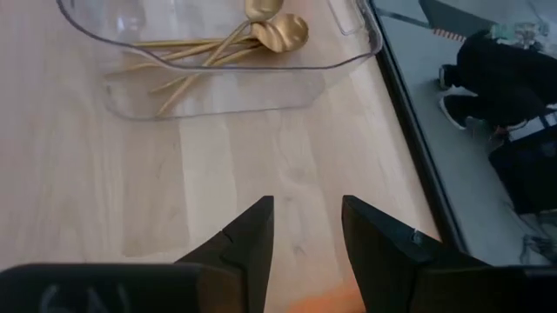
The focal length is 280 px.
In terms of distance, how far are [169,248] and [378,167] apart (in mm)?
253

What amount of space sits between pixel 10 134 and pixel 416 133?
42.4cm

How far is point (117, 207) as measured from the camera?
0.218 metres

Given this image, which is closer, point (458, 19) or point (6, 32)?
point (6, 32)

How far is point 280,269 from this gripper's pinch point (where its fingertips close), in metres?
0.165

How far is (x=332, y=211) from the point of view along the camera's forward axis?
298 millimetres

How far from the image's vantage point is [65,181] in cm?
21.0

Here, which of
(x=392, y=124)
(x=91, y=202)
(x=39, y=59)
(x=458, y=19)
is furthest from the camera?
(x=458, y=19)

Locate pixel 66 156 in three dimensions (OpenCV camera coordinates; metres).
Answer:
(-0.165, -0.001, 0.216)

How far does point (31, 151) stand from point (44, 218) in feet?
0.173

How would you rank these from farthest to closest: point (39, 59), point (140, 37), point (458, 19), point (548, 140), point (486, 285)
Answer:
point (458, 19) → point (548, 140) → point (140, 37) → point (39, 59) → point (486, 285)

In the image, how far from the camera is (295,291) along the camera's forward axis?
0.820ft

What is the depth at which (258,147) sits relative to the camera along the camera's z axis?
0.952 ft

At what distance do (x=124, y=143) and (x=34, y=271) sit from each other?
0.228m

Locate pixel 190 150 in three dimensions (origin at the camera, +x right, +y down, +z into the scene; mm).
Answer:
(-82, -7, 259)

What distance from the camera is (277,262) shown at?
253 millimetres

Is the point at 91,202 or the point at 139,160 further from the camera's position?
the point at 139,160

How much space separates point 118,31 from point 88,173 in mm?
147

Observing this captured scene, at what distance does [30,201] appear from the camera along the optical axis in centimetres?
19.7

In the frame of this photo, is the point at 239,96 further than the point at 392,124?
No

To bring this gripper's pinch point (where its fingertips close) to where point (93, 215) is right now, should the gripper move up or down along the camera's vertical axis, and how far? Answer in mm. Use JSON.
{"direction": "down", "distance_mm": 25}

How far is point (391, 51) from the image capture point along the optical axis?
0.433 m

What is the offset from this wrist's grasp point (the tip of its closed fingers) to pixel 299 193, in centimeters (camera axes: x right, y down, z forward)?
(1.1, 1.8, 18.1)

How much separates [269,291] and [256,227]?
19.1cm

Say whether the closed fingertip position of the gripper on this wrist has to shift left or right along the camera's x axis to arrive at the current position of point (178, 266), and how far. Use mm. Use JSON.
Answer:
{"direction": "left", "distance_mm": 23}

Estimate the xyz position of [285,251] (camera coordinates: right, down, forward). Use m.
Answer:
(0.005, 0.087, 0.260)

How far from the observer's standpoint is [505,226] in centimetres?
176.3
